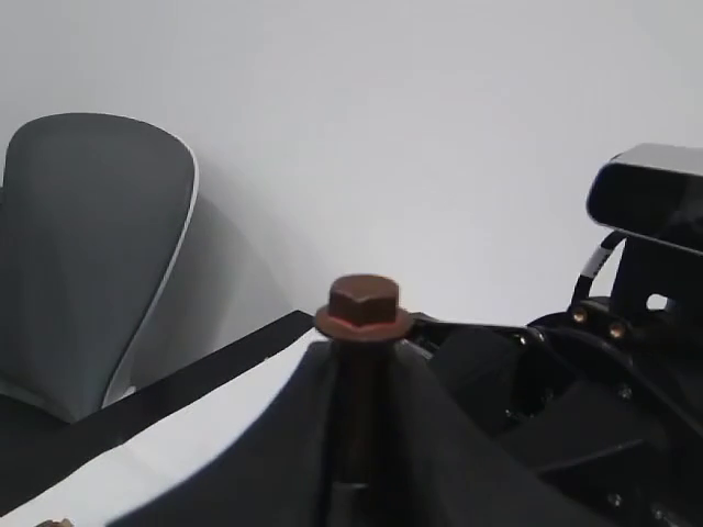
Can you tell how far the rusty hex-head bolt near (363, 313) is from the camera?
From the viewpoint of this photo, the rusty hex-head bolt near (363, 313) is 100mm away.
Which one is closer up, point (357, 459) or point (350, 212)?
Of point (350, 212) and point (357, 459), the one nearer the lens is point (357, 459).
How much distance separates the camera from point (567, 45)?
In camera coordinates, point (567, 45) has a depth of 640mm.
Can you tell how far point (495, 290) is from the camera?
Along the camera's viewing axis, point (495, 290) is 731mm out.
